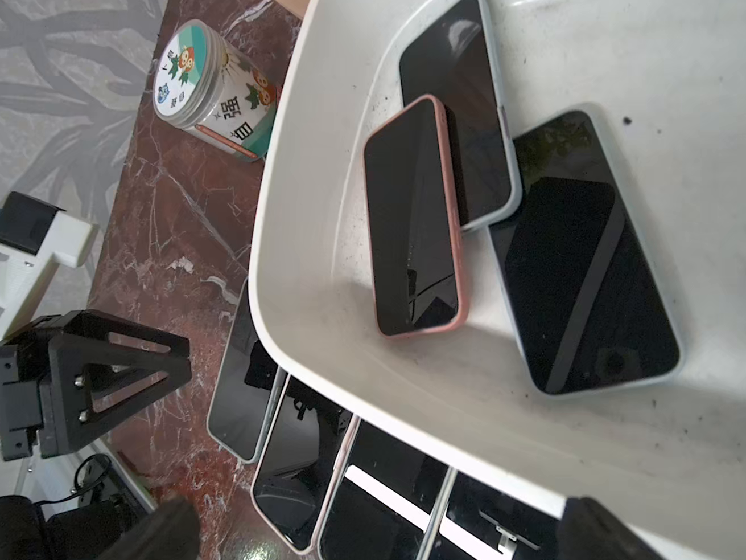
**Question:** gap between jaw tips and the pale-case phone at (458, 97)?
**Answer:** ~9.4 inches

